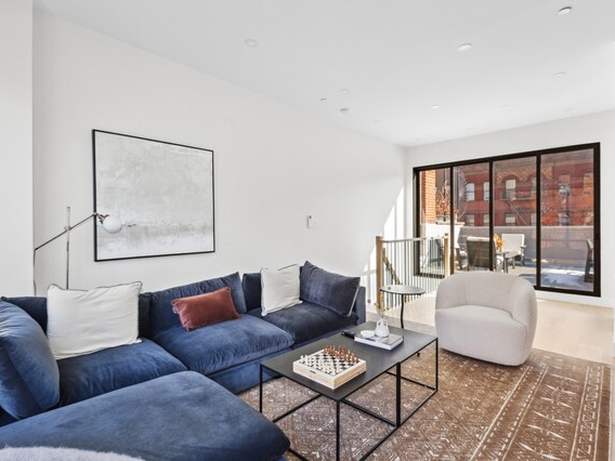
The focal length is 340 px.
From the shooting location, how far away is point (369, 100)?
428 centimetres

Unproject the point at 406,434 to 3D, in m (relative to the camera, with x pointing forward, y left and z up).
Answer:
(2.05, -0.60, -1.23)

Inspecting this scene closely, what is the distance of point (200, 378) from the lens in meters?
1.92

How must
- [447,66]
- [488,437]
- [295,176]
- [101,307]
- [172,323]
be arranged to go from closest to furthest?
[488,437] < [101,307] < [172,323] < [447,66] < [295,176]

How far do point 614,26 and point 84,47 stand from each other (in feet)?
14.1

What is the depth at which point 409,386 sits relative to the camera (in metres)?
2.64

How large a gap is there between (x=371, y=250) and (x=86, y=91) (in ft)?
14.7

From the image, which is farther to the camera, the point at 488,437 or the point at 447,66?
the point at 447,66

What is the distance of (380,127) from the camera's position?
5414mm

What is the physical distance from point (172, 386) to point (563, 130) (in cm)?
621

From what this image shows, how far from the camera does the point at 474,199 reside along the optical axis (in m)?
6.21

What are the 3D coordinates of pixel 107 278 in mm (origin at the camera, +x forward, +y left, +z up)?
(2900, 1685, -406)

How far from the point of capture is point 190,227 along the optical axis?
3.40 m

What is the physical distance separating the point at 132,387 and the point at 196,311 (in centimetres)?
106

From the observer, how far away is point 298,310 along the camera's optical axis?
333 centimetres

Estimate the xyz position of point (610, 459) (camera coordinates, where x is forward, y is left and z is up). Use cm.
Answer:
(183, -163, -123)

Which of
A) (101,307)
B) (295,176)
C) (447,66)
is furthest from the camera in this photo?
(295,176)

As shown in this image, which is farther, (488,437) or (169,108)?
(169,108)

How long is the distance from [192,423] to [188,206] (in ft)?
7.56

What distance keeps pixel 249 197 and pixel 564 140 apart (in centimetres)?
487

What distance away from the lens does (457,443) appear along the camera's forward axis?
1.98 m

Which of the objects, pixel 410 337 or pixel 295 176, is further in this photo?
pixel 295 176

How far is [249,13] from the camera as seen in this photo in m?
2.57
